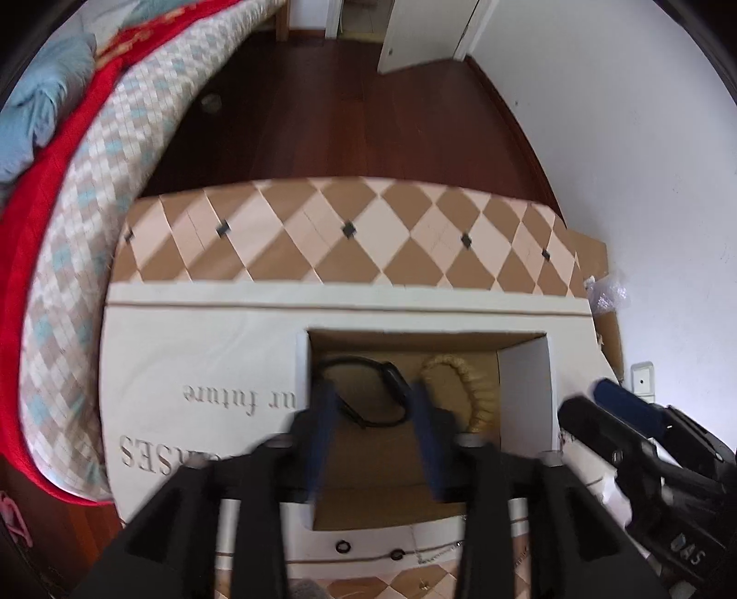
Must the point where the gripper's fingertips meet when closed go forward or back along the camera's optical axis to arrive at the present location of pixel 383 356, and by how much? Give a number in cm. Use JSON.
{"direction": "forward", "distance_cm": 9.5}

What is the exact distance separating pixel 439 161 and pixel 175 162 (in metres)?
0.966

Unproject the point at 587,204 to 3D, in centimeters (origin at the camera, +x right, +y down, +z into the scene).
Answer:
(75.8, -37.9, 72.1)

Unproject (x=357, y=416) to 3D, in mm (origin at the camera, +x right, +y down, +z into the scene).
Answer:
(-10, 79, 206)

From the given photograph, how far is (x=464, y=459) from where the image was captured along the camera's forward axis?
0.242 ft

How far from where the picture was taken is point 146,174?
28.8 centimetres

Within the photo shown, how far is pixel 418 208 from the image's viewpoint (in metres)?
0.274

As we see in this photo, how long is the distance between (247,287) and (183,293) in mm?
63

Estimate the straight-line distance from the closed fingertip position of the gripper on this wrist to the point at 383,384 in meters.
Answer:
0.093

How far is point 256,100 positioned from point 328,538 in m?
1.342

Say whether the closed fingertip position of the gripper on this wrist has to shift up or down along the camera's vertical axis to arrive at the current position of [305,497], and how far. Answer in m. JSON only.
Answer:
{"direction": "down", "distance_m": 0.021}

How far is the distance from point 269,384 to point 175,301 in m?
0.115

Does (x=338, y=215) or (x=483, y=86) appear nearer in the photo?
(x=338, y=215)

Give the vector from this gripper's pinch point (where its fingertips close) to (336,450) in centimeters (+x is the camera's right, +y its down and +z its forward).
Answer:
(-2.7, 7.2, 7.0)

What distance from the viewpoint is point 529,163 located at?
3.219ft

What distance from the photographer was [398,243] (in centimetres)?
25.9

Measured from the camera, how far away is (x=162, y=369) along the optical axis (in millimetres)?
190

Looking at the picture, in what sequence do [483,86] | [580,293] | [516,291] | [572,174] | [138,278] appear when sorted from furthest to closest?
[483,86] → [572,174] → [580,293] → [516,291] → [138,278]

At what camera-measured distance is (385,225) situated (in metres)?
0.261

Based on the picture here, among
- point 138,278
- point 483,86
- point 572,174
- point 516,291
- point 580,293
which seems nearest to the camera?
point 138,278

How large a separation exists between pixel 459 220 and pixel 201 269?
0.260 metres

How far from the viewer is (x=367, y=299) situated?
0.240 metres

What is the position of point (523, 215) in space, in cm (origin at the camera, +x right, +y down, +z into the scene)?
(19.4, -12.3, 30.6)

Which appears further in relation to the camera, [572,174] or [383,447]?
[572,174]

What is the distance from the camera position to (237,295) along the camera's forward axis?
0.721 feet

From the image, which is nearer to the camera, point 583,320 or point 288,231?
point 288,231

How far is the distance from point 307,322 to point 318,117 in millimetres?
1004
